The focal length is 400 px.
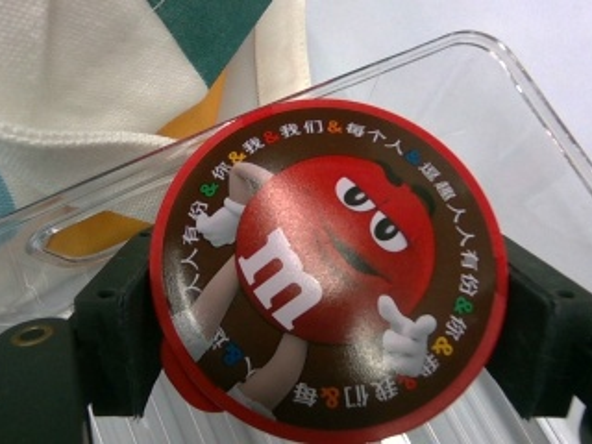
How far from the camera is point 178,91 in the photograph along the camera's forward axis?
108 millimetres

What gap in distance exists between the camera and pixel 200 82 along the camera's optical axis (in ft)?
0.369

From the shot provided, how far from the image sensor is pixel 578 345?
6.9cm

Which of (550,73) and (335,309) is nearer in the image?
(335,309)

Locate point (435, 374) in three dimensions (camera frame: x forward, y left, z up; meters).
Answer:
(0.070, -0.024, -0.026)

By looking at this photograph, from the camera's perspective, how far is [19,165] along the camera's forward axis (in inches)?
2.90

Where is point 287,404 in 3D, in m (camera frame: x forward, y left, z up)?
(0.067, 0.001, -0.031)

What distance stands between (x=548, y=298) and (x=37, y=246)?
10.7 cm

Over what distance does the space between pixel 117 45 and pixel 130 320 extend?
61 millimetres

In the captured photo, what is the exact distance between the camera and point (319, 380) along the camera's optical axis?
0.225 feet

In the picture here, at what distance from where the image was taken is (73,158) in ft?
0.257

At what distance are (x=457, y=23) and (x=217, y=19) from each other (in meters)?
0.135

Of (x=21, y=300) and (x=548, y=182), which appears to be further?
(x=548, y=182)

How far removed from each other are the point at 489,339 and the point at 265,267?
0.137ft

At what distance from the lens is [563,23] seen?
0.196 metres

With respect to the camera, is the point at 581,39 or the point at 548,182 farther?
the point at 581,39

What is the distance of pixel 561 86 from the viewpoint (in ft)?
0.613
